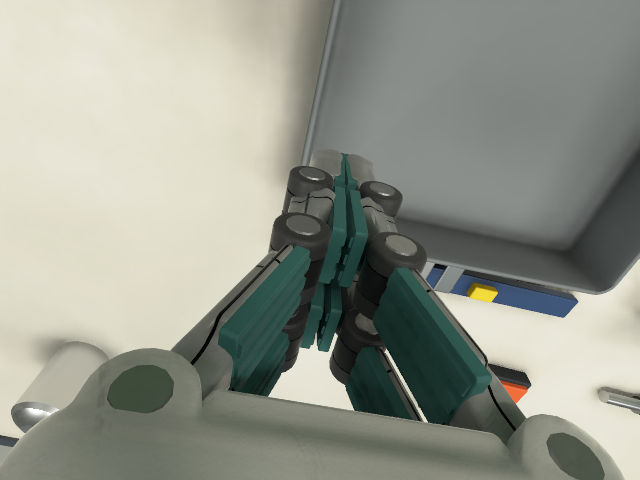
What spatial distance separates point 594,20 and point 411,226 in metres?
0.212

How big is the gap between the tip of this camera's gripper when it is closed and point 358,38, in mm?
216

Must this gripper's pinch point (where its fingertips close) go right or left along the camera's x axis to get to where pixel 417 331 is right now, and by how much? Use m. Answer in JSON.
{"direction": "right", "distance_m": 0.017}

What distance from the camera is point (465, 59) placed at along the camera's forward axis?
30.5 centimetres

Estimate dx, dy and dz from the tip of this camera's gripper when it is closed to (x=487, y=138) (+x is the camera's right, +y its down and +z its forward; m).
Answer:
(0.147, -0.085, 0.190)

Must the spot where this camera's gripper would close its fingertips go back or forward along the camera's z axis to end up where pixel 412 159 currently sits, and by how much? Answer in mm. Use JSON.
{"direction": "forward", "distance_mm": 202}

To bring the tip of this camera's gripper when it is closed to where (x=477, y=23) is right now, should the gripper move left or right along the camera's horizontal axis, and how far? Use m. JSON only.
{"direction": "right", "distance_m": 0.118}

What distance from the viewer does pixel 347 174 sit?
0.133 meters

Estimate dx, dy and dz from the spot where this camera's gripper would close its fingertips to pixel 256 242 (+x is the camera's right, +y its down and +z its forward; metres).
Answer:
(-0.074, 0.009, 0.263)

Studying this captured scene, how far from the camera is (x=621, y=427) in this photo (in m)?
0.574

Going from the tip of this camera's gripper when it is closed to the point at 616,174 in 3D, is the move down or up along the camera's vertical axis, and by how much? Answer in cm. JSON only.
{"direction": "up", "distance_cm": 5.5}

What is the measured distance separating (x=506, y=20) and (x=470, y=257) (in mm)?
193

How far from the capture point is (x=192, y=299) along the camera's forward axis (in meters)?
0.458

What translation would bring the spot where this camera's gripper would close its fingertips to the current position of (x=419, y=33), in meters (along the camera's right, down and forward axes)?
(0.074, -0.156, 0.147)

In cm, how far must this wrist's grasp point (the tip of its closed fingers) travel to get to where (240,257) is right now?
29.1

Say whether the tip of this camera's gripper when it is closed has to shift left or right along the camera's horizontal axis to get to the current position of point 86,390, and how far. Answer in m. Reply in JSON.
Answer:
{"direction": "left", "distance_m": 0.034}

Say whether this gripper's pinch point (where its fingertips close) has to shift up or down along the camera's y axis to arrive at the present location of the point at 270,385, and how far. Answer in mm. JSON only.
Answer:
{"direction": "down", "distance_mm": 46}

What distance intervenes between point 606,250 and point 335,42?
1.016 feet

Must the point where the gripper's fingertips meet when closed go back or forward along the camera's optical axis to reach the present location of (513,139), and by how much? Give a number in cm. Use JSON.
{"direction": "forward", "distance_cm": 19.0}

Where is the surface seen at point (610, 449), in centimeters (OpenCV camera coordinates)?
(46.8, 33.8, 60.6)
